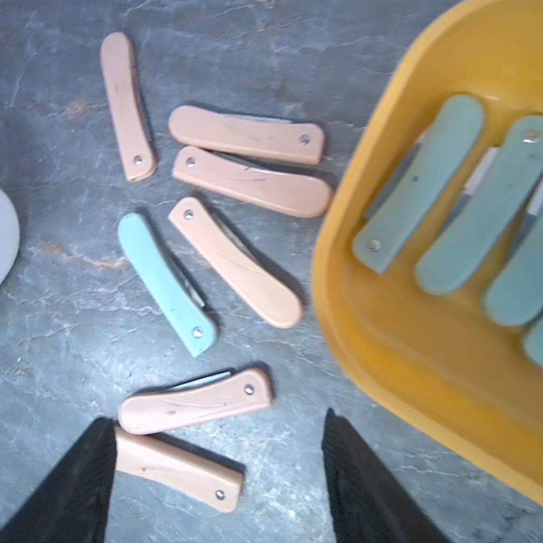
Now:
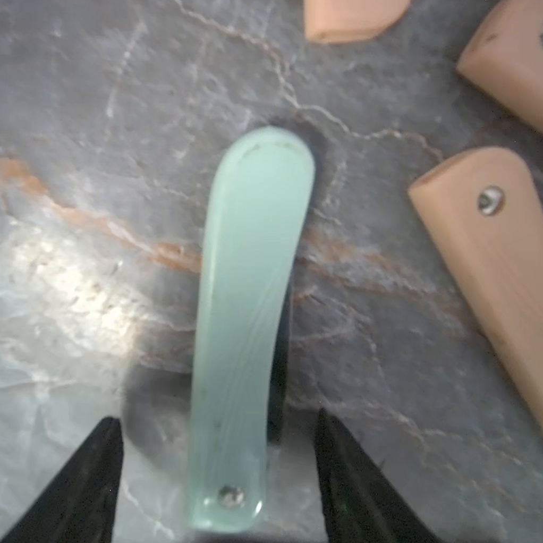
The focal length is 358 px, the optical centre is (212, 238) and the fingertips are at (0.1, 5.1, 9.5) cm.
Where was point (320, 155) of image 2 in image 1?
[147, 215]
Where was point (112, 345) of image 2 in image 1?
[90, 304]
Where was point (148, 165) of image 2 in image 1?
[93, 234]
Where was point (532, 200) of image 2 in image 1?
[201, 210]
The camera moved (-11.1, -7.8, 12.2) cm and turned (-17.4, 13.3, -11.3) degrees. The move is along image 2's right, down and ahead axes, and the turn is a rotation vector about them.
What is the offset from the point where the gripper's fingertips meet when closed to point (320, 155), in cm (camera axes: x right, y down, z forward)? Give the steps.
Match in image 1: (147, 215)
Lens distortion: small
Corrected for the turn = (147, 215) rotated by (17.4, -13.3, 11.3) degrees = (65, 70)
Parallax in x = 65 - 320 = -255 px
Pixels from centre = 65 - 212 = -147 px
Depth = (focal length · move right - pixels from centre · move ahead) / parallax = (358 · (-11.1) - (-147) · 12.2) / (-255) = (-3973.8 - (-1793.4)) / (-255) = -2180.4 / (-255) = 8.6 cm
Right of the camera ≈ 2.6 cm
Down from the camera ≈ -1.8 cm
Offset = (right, down, depth) - fingertips = (2.6, -1.8, 8.6) - (0.1, 5.1, 9.5) = (2.5, -6.9, -0.9) cm
If I closed now, would that point be between the fingertips? no
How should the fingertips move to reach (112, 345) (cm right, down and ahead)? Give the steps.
Match in image 1: (90, 304)
Lens distortion: small
Corrected for the turn = (90, 304) rotated by (17.4, -13.3, 11.3) degrees = (-14, 159)
Parallax in y = 159 - 345 = -186 px
Pixels from centre = 159 - 238 = -79 px
Depth = (focal length · move down - pixels from centre · move ahead) / parallax = (358 · (-7.8) - (-79) · 12.2) / (-186) = (-2792.4 - (-963.8)) / (-186) = -1828.6 / (-186) = 9.8 cm
Right of the camera ≈ -2.8 cm
Down from the camera ≈ 2.7 cm
Offset = (right, down, depth) - fingertips = (-2.8, 2.7, 9.8) - (0.1, 5.1, 9.5) = (-2.9, -2.4, 0.3) cm
If I closed now, would that point be between the fingertips? no
